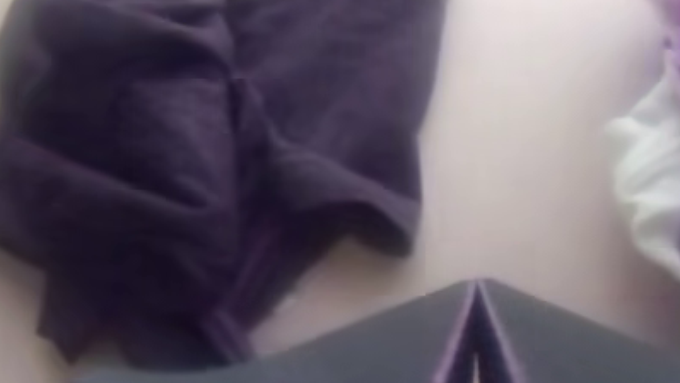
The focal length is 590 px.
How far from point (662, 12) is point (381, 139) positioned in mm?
148

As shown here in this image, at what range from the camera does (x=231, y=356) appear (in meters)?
0.23

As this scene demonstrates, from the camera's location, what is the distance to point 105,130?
0.25 meters

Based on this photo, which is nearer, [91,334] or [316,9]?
[91,334]

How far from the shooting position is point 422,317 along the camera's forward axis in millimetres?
81

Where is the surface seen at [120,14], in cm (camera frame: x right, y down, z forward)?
(-10.4, -7.6, 24.8)

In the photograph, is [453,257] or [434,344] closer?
[434,344]

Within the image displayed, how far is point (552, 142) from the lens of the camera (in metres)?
0.26

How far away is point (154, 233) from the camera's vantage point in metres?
0.23

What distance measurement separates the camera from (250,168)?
26.9cm

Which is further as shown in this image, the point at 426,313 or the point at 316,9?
the point at 316,9

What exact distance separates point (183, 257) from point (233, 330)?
0.119 feet

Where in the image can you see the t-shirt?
[140, 110]

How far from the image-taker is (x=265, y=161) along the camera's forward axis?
265 mm

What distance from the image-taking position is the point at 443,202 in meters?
0.26

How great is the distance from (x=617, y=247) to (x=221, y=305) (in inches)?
6.72

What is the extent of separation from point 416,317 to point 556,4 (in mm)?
276

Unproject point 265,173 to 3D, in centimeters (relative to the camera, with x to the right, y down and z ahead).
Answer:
(-3.4, -0.8, 26.5)
